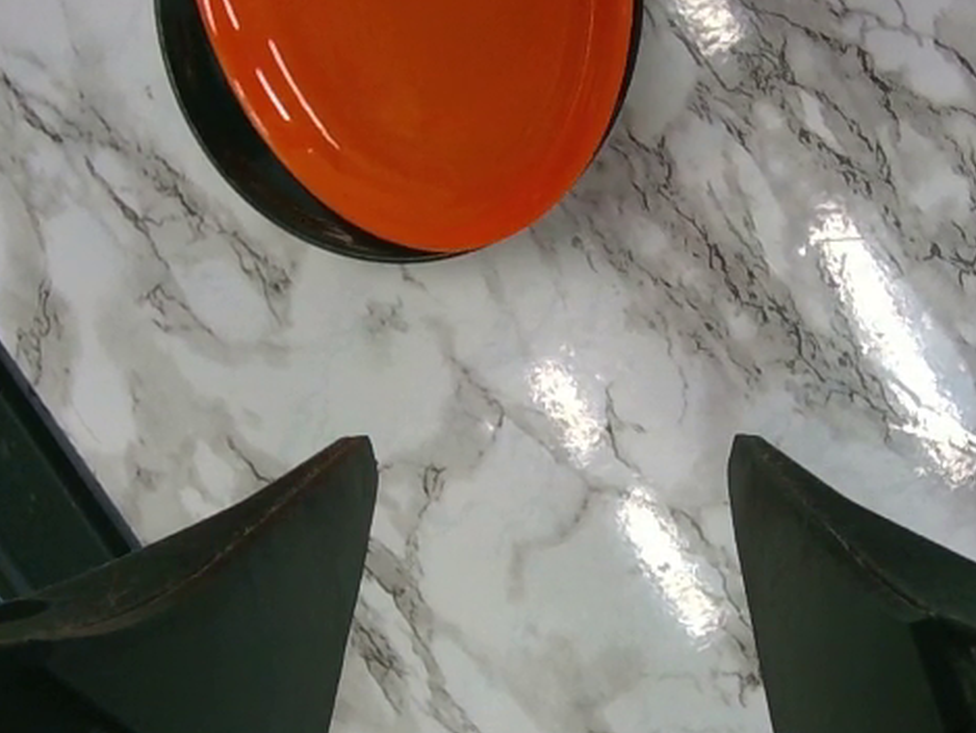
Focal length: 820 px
**Question:** What's the approach distance from the fingertips to the orange plate located at (411, 19)? In centimeters, please. No need to be exact. Say it as you would aloud.
**Answer:** Fourteen centimetres

**Question:** which way to nudge the arm for the orange plate located at (411, 19), left or right
**Answer:** Left

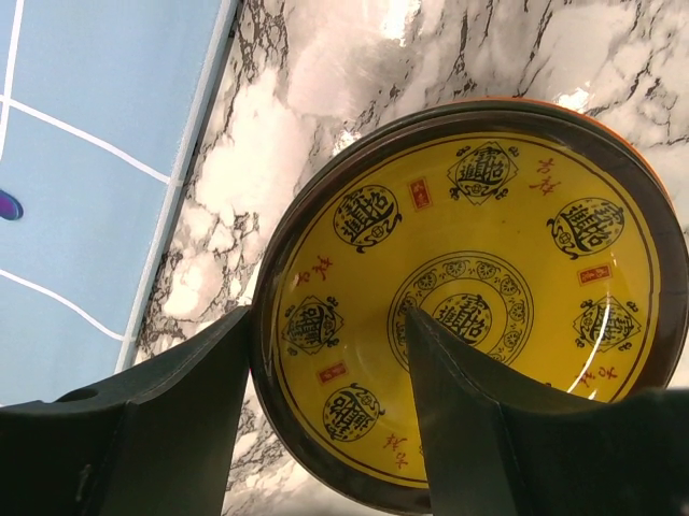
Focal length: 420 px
**Question:** What's the approach distance from the fingertips to the mustard-yellow plate located at (484, 215)? In centimeters, please. No need to be exact. Say it as you would aloud.
**Answer:** Two centimetres

**Question:** which way to nudge the arm for the mustard-yellow plate located at (484, 215), left or right
**Answer:** Right

